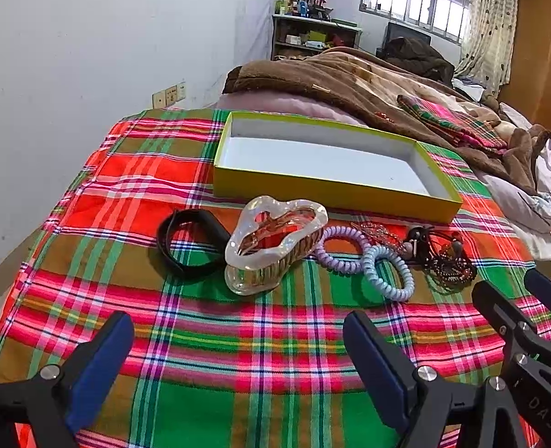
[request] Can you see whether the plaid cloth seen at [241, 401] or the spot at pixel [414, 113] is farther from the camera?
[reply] It would be the spot at pixel [414, 113].
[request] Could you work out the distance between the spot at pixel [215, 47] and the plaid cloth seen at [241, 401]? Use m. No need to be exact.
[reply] approx 1.70 meters
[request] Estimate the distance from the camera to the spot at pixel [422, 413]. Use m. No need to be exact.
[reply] Somewhere near 0.05 meters.
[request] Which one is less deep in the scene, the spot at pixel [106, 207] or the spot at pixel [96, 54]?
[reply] It looks like the spot at pixel [106, 207] is nearer.
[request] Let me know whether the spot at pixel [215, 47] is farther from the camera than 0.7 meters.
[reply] yes
